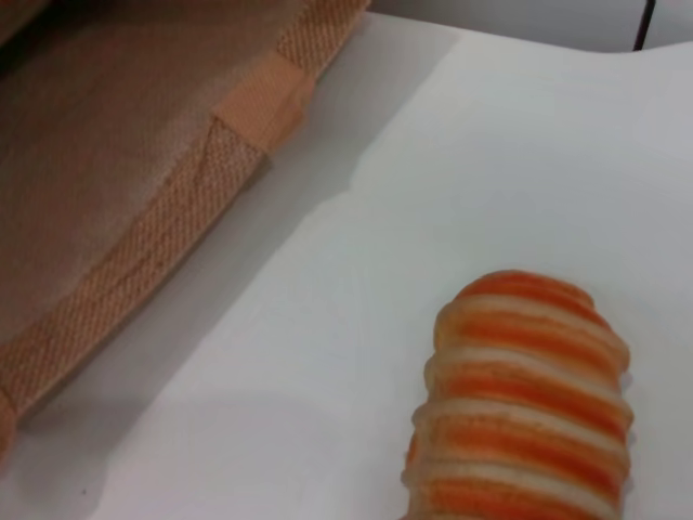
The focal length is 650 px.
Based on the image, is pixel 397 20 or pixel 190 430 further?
pixel 397 20

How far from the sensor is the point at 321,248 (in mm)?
266

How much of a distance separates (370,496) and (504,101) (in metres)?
0.178

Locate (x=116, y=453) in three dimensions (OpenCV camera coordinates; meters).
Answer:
(-0.085, 0.068, 0.236)

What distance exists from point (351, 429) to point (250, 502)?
0.134 ft

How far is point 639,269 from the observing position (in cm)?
24.0

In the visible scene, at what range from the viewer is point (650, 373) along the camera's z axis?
22.0 cm

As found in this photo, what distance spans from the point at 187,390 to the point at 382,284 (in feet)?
0.273

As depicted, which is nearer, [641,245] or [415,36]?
[641,245]

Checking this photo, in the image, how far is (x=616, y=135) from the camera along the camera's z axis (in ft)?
0.901

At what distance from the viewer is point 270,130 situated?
25.7 cm

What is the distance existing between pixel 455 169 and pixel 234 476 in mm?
149

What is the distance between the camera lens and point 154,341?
0.257 m

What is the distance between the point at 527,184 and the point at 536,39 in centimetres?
11.3

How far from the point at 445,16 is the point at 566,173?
0.133 m

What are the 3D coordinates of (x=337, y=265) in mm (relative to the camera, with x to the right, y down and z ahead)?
(-7, 2, 261)

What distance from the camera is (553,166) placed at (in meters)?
0.270

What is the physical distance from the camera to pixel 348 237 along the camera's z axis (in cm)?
26.7

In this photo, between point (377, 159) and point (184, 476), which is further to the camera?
point (377, 159)

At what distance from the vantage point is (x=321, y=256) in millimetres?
265

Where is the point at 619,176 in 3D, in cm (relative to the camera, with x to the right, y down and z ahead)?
(10.6, -3.4, 26.3)
